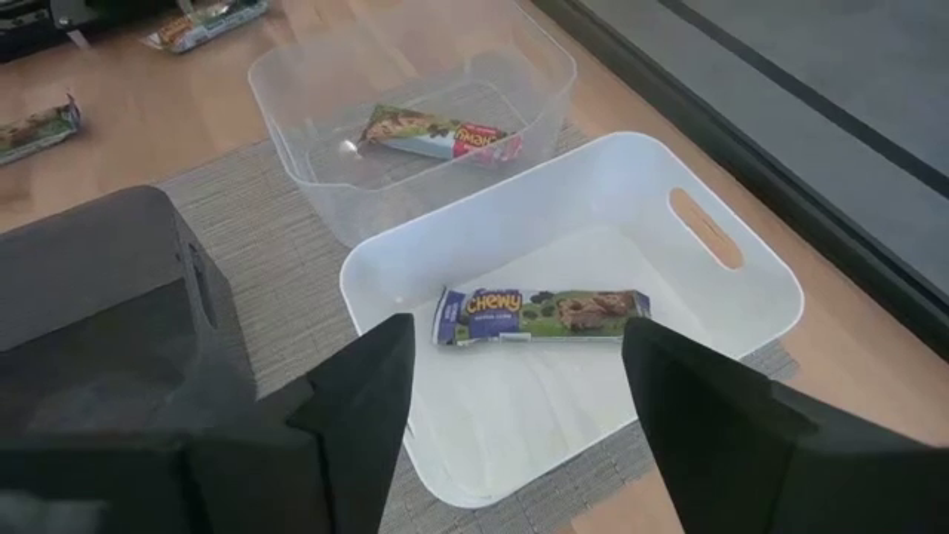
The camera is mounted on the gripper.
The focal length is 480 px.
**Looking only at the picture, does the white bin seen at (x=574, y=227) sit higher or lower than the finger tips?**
higher

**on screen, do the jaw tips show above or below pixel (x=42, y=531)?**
above

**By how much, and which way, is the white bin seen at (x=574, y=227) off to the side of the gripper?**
right: 6 cm

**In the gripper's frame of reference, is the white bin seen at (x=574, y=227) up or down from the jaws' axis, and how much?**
down: 4 cm

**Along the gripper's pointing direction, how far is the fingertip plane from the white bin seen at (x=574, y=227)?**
23 cm

